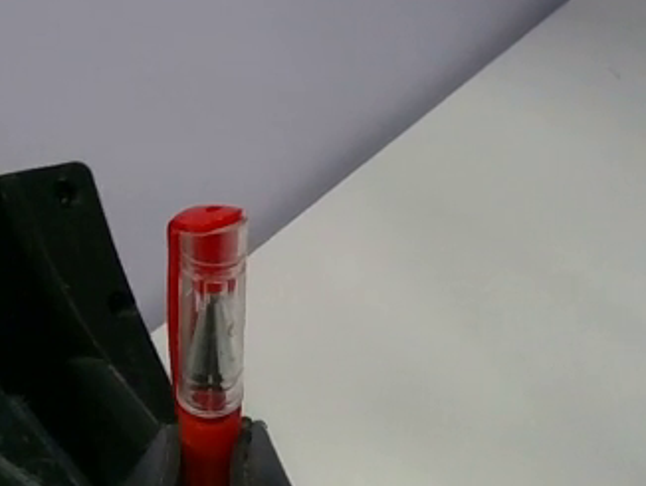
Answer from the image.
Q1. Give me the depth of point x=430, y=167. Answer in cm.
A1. It's 71.3 centimetres away.

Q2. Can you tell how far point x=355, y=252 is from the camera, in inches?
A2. That's 26.6 inches.

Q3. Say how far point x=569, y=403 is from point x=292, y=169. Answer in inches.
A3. Just about 14.5 inches.

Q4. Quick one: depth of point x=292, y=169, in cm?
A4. Maybe 75.6 centimetres.

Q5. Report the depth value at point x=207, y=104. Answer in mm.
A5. I'd say 693 millimetres.

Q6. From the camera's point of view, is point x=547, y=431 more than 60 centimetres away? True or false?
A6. false

